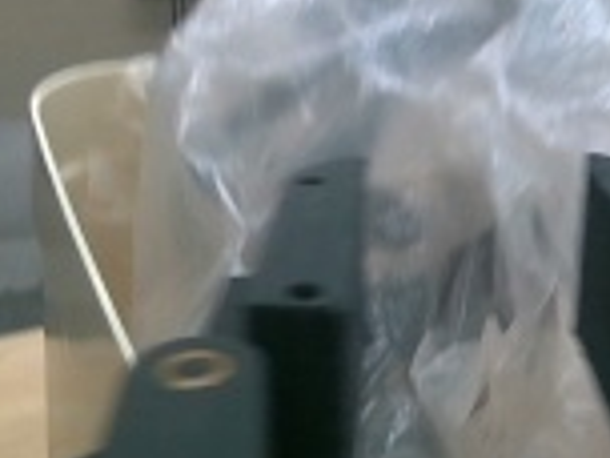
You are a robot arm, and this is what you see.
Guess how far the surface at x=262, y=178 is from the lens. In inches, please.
6.8 in
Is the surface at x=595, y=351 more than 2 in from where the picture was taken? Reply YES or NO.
YES
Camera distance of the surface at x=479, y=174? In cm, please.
16.3 cm
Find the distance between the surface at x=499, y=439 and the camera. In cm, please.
15.0 cm
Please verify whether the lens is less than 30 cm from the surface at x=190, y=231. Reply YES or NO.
YES
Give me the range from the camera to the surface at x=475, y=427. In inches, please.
6.0 in
